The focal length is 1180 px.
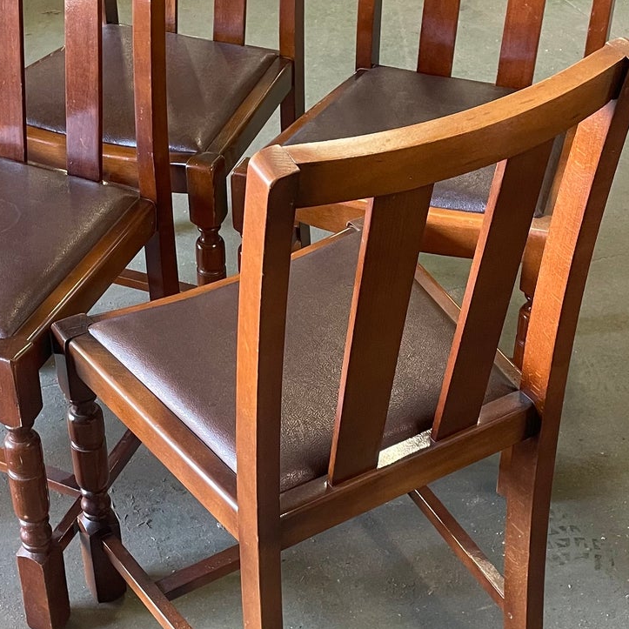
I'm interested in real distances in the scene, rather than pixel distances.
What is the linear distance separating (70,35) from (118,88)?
0.33m

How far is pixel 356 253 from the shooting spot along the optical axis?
157 centimetres

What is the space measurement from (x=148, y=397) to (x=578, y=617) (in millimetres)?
759

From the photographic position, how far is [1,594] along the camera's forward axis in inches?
67.7

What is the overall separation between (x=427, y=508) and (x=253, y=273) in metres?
0.79

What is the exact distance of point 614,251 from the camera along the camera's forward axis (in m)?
2.47

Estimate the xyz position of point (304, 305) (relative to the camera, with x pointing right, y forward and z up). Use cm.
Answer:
(-1, 144, 1)

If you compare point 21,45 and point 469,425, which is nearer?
point 469,425

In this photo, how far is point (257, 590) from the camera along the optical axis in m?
1.25

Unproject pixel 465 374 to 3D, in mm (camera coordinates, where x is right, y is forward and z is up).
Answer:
(161, 1272, -64)

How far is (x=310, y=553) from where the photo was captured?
180 centimetres

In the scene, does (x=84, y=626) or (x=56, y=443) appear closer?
(x=84, y=626)

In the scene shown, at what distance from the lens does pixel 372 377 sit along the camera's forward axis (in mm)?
1163

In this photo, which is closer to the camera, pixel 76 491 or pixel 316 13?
pixel 76 491

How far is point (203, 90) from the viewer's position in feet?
6.48

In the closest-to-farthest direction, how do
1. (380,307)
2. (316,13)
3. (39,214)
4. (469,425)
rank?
(380,307) → (469,425) → (39,214) → (316,13)

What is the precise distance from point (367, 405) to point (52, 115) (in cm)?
95

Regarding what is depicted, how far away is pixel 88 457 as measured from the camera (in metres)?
1.54

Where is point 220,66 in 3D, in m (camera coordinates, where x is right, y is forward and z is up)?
(-0.16, 2.05, 0.43)

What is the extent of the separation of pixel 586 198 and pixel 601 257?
4.28 ft

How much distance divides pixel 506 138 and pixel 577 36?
7.90 feet

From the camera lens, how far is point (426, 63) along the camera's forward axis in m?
2.05

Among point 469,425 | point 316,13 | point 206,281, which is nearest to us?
point 469,425
